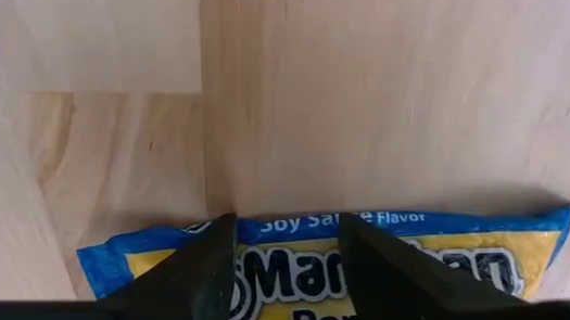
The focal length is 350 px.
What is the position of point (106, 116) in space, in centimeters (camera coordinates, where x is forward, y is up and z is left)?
(7.5, 1.0, 3.9)

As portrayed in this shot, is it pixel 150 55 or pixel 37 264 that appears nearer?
pixel 150 55

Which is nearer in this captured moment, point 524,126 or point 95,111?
point 95,111

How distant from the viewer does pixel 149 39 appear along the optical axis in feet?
0.228

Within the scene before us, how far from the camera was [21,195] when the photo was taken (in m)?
0.081

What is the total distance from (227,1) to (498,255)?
3.86 inches

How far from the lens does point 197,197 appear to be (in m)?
0.089

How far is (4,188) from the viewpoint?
0.260 feet

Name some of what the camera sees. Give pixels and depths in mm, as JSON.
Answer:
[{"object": "packet", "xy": [465, 242], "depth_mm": 102}]

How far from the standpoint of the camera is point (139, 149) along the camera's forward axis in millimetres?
80

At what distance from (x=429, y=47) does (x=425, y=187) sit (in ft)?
0.126

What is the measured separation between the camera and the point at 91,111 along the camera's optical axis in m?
0.074

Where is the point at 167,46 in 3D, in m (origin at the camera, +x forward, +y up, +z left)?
(0.071, 0.023, 0.024)

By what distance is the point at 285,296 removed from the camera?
0.319 ft

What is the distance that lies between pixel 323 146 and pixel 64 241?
0.237ft

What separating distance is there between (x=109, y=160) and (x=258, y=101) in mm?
38

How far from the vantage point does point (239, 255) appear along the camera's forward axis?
0.317 ft
